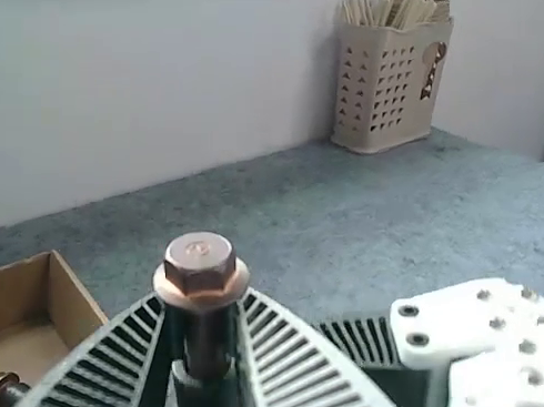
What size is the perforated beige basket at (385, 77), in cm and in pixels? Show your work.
Physical size ~ 15.4 cm
Opposite edges: (386, 149), (396, 29)
Size in the image = sqrt((396 - 386)**2 + (149 - 29)**2) = 120 px
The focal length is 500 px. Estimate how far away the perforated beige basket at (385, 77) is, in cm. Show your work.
Depth = focal length * physical size / size in the image = 500 * 15.4 / 120 = 64.2 cm
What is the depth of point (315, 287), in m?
0.404
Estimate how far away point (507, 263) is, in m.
0.438
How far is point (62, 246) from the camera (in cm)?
45.8
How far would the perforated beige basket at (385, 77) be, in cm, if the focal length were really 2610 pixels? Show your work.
Depth = focal length * physical size / size in the image = 2610 * 15.4 / 120 = 334.9 cm
